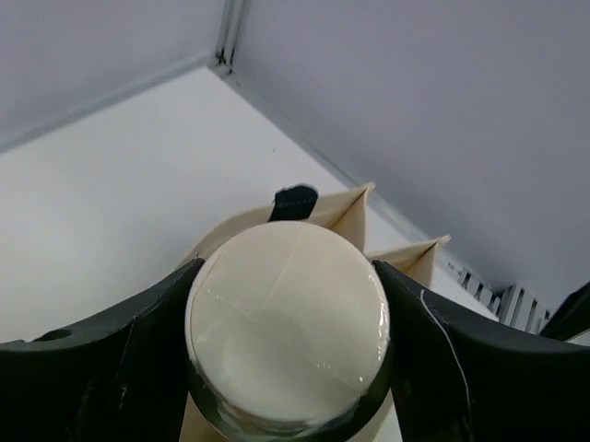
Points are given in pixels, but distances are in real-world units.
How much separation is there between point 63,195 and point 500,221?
0.671 meters

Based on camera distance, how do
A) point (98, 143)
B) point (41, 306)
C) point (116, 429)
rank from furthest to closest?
1. point (98, 143)
2. point (41, 306)
3. point (116, 429)

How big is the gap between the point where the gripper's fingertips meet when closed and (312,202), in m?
0.133

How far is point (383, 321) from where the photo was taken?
0.308 feet

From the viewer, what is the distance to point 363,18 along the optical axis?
0.546 m

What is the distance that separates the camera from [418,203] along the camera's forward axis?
0.684 meters

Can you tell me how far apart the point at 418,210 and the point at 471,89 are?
0.795ft

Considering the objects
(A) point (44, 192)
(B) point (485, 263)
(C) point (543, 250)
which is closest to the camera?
(A) point (44, 192)

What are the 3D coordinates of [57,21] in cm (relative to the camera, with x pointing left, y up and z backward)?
(28.8, 24.5, -43.0)

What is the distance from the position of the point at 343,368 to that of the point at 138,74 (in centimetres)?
64.2

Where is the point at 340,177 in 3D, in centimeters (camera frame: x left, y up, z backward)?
(-8.2, 8.8, -67.0)

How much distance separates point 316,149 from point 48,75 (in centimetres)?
42.8

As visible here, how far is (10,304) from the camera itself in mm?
387

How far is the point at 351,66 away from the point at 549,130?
0.312 metres

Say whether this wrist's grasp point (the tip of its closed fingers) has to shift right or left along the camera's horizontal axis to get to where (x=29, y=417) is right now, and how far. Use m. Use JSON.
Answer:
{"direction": "left", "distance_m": 0.039}

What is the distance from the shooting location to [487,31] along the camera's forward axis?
466 millimetres

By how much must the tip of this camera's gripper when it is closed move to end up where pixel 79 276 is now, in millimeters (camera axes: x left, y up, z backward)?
(255, -43, -274)

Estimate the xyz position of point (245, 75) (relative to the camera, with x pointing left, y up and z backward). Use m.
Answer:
(0.104, 0.307, -0.734)

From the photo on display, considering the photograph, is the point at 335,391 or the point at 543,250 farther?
the point at 543,250

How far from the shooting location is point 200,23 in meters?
0.629

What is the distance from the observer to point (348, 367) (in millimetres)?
86

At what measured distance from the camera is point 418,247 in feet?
0.916

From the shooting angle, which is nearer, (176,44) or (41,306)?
(41,306)

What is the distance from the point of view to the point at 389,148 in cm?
65.4

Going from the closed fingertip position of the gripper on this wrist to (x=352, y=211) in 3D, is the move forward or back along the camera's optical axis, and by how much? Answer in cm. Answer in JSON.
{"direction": "forward", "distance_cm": 14.9}

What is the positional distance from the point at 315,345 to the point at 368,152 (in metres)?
0.634

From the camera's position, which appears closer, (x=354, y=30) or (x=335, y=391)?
(x=335, y=391)
